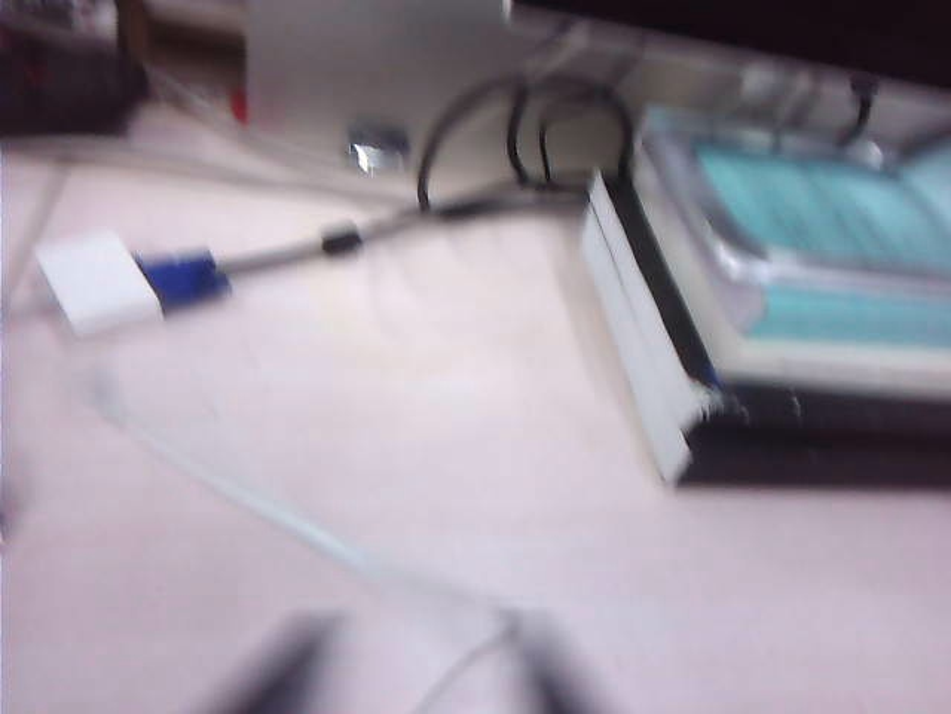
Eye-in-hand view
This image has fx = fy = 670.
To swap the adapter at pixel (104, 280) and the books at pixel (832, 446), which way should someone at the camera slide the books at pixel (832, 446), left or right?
left

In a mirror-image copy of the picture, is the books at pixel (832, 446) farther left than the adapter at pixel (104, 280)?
yes

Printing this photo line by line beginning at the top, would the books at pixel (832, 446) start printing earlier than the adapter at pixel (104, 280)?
no

